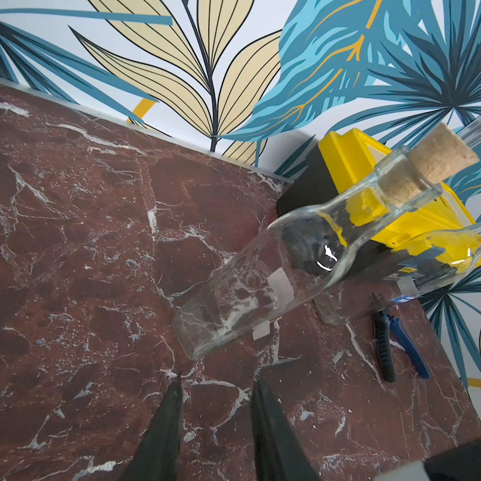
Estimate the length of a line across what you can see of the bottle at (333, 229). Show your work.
True size ≈ 27.6 cm
Edges: (180, 343), (458, 138)
Size in pixels = √((458 − 180)² + (343 − 138)²) = 345 px
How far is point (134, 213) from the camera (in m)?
0.354
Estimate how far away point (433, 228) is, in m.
0.395
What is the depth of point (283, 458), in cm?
6.1
